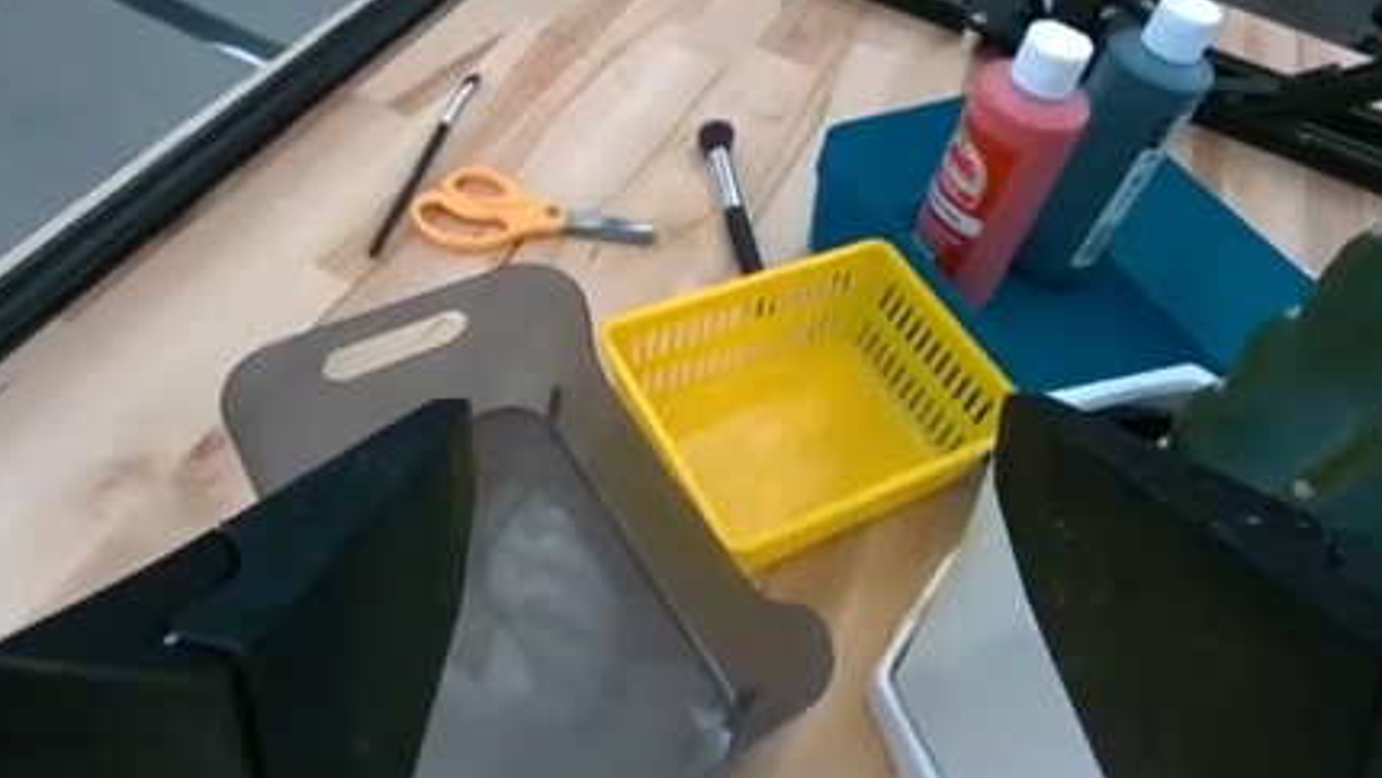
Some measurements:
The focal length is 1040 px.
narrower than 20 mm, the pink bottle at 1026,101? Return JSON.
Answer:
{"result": false}
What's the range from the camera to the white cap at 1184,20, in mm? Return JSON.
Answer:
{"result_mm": 461}
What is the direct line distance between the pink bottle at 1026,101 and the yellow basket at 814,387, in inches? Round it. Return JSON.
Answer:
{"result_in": 6}
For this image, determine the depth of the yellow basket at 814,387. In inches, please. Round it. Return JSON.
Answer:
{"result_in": 19}
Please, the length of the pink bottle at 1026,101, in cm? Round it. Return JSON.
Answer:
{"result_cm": 12}
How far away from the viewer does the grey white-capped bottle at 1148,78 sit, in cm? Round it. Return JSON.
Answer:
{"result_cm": 47}
